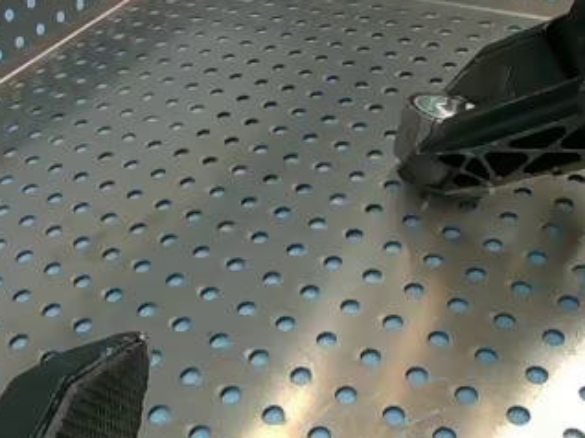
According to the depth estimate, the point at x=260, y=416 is 20.7 cm from the camera.
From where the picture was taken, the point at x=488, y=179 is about 24.6 cm away.
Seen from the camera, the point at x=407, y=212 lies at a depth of 26.7 cm.
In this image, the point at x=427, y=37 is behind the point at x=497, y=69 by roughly 11.4 cm.
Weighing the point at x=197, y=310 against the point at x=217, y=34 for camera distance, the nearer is the point at x=197, y=310.
